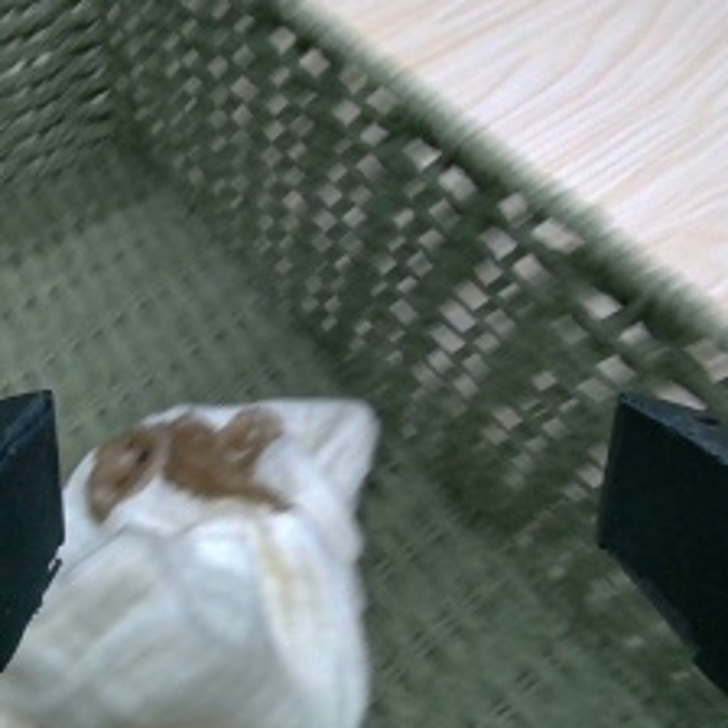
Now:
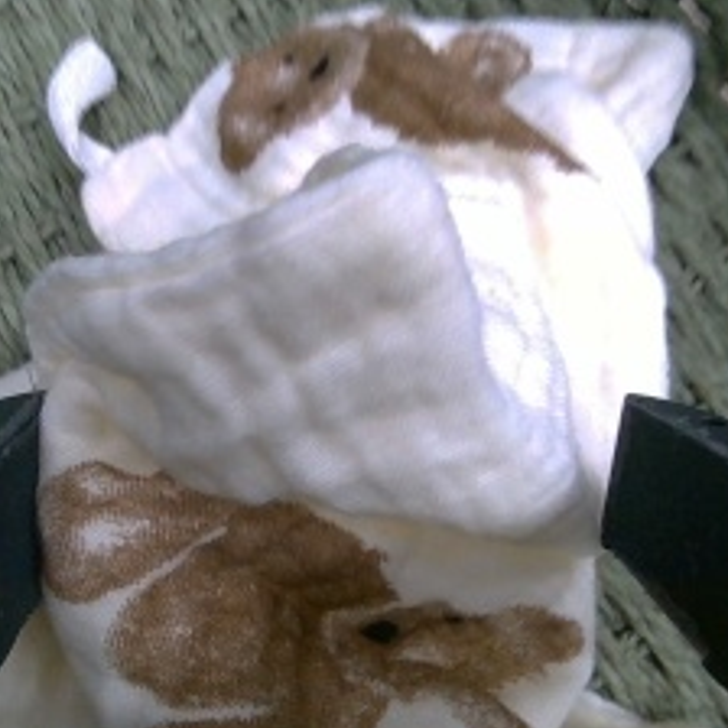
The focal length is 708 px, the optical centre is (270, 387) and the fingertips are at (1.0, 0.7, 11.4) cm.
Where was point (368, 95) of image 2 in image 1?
[171, 472]
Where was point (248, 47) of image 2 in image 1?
[111, 429]
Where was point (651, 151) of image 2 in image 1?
[352, 482]
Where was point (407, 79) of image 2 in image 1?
[192, 461]
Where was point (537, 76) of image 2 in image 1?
[284, 438]
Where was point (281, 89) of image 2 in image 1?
[123, 469]
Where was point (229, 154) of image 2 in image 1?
[95, 512]
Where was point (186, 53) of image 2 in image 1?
[70, 440]
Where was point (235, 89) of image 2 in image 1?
[97, 469]
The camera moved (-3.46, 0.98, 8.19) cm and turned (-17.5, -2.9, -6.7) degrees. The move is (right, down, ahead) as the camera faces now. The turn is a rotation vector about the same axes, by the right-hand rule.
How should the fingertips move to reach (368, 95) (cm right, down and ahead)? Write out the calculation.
Match in image 1: (171, 472)
Lens distortion: small
Without the rotation = (171, 472) rotated by (17.5, 2.9, 6.7) degrees = (210, 244)
Parallax in x = 210 - 368 = -158 px
Pixels from centre = 210 - 270 = -60 px
Depth = (focal length × move right - pixels from centre × move ahead) / parallax = (708 × (-3.46) - (-60) × 8.19) / (-158) = (-2449.68 - (-491.4)) / (-158) = -1958.28 / (-158) = 12.4 cm
Right of the camera = (x - centre x) × depth / focal length = (368 - 270) × 12.4 / 708 = 1.7 cm
Down from the camera = (y - centre y) × depth / focal length = (95 - 387) × 12.4 / 708 = -5.1 cm
From the fingertips = (right, down, depth) - fingertips = (1.7, -5.1, 12.4) - (1.0, 0.7, 11.4) = (0.7, -5.8, 1.0) cm
Would closing now pinch that exact spot? no
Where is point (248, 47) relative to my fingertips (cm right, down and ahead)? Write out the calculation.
Match in image 1: (111, 429)
Lens distortion: small
Without the rotation = (111, 429) rotated by (17.5, 2.9, 6.7) degrees = (153, 193)
Parallax in y = 193 - 47 = 146 px
Pixels from centre = 193 - 387 = -194 px
Depth = (focal length × move down - pixels from centre × move ahead) / parallax = (708 × 0.98 - (-194) × 8.19) / 146 = (693.84 - (-1588.86)) / 146 = 2282.7 / 146 = 15.6 cm
Right of the camera = (x - centre x) × depth / focal length = (248 - 270) × 15.6 / 708 = -0.5 cm
Down from the camera = (y - centre y) × depth / focal length = (47 - 387) × 15.6 / 708 = -7.5 cm
From the fingertips = (right, down, depth) - fingertips = (-0.5, -7.5, 15.6) - (1.0, 0.7, 11.4) = (-1.5, -8.2, 4.2) cm
Would closing now pinch that exact spot? no
